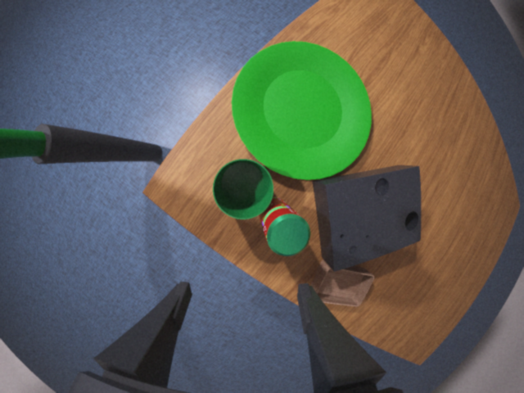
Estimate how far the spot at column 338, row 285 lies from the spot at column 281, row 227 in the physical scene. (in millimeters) 266
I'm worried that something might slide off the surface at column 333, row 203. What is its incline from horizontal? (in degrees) 0
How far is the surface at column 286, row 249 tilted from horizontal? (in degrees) 0
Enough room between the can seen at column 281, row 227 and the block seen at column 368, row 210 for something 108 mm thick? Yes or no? No.
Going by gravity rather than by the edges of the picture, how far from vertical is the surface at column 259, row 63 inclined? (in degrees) 69
